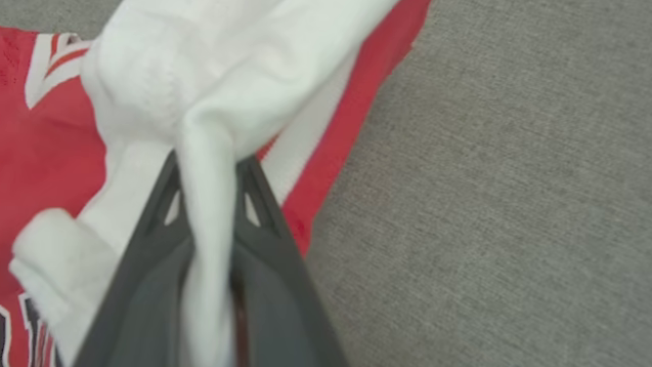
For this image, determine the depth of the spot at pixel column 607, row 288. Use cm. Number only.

18.0

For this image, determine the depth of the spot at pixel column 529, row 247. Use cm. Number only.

18.4

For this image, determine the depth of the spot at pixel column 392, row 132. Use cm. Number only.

19.9

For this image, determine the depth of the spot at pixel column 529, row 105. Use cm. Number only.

20.2

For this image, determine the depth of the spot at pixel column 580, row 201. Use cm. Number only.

18.9

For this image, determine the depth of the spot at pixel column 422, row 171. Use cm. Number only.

19.3

